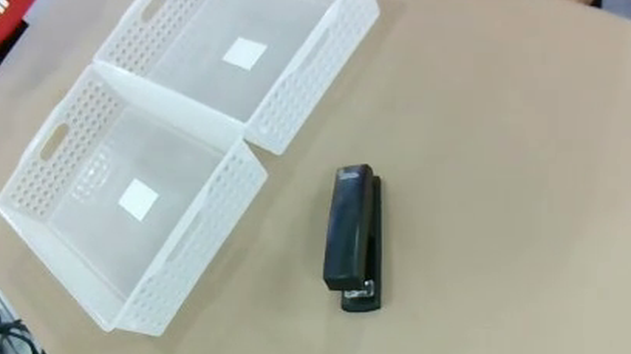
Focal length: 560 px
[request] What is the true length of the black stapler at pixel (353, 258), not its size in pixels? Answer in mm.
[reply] roughly 119 millimetres
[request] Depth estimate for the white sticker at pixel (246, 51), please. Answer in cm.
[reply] roughly 63.2 centimetres
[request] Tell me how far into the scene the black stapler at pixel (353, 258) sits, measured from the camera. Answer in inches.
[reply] roughly 16.2 inches
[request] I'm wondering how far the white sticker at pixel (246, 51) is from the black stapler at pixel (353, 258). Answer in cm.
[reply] roughly 32.8 centimetres
